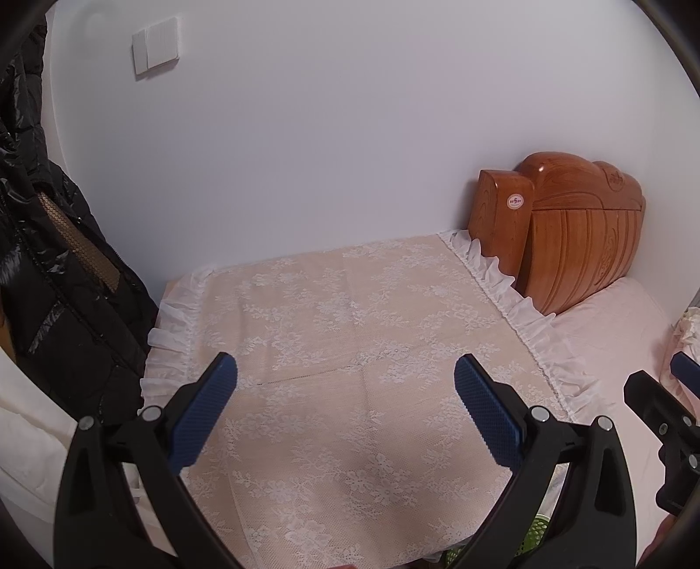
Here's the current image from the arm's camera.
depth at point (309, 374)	0.377 m
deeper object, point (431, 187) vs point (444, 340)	point (431, 187)
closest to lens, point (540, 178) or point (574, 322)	point (540, 178)
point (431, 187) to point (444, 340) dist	0.347 m
